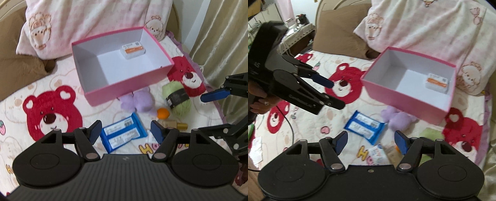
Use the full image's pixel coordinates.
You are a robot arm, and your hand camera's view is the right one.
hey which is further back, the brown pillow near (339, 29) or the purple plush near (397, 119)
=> The brown pillow
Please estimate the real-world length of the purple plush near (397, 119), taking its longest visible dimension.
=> 104 millimetres
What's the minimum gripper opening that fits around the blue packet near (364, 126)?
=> 72 millimetres
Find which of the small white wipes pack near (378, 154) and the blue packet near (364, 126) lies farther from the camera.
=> The blue packet
